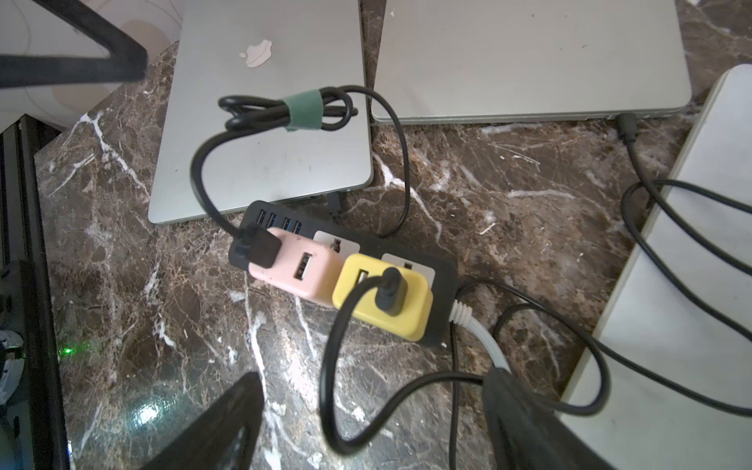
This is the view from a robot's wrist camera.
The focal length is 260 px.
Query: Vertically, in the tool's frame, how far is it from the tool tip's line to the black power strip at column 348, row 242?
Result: up by 7 millimeters
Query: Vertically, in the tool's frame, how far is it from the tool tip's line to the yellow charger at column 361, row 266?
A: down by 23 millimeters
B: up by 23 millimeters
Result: B
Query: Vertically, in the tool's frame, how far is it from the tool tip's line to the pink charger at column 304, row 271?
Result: up by 16 millimeters
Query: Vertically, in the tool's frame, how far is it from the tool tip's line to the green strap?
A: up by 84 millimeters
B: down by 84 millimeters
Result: A
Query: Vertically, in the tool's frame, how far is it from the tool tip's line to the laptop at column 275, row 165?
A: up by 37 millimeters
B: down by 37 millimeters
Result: A
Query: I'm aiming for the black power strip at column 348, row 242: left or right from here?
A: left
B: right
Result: A
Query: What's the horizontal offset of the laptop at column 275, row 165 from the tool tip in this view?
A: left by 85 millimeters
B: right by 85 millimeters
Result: A
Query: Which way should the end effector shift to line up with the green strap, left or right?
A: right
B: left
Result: B
